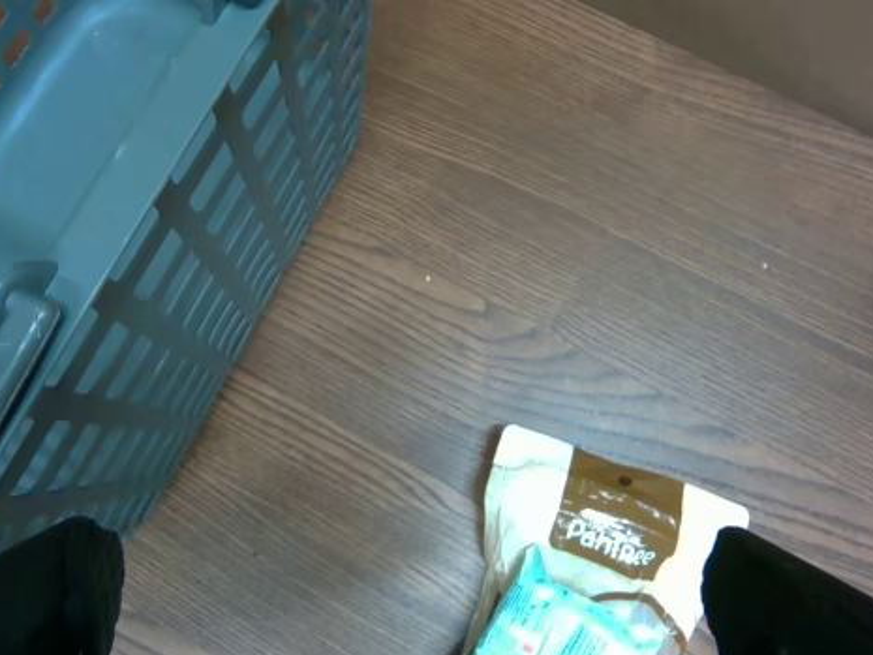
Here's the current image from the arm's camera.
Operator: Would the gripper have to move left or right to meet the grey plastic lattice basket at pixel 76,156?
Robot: left
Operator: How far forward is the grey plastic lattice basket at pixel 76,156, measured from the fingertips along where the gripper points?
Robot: 14.2 inches
